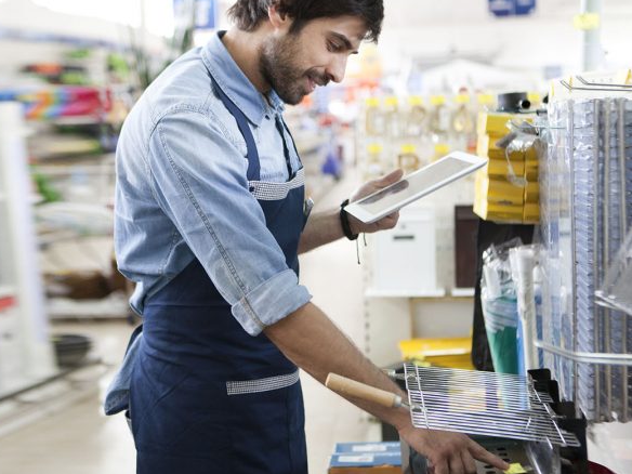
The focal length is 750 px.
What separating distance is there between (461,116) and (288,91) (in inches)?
104

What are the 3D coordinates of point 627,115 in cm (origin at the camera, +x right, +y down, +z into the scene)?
(54, -21, 127)

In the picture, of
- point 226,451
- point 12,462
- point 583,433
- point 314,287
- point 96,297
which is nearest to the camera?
point 583,433

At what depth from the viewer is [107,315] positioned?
638 cm

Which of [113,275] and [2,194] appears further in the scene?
[113,275]

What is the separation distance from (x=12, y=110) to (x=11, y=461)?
1.95 m

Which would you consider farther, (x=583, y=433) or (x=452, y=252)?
(x=452, y=252)

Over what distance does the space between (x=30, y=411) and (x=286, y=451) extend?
3.24 m

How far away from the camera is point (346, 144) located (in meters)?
21.2

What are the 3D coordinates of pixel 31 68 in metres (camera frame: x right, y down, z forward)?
(-2.76, -1.64, 7.38)

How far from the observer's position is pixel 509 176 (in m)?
2.11

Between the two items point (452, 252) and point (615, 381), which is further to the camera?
point (452, 252)

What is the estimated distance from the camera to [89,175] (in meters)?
7.22

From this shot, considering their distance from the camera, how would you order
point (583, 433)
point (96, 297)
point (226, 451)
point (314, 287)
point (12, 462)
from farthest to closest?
1. point (314, 287)
2. point (96, 297)
3. point (12, 462)
4. point (226, 451)
5. point (583, 433)

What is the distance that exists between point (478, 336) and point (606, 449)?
690 millimetres

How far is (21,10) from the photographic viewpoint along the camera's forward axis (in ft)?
24.6

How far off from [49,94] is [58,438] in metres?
3.11

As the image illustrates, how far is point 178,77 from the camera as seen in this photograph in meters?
1.55

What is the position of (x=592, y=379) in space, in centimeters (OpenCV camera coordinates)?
(50, 26, 133)

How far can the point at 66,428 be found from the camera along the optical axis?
424 cm

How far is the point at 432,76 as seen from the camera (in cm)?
1190

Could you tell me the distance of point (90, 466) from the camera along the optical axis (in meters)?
3.72

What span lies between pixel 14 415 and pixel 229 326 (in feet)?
10.9
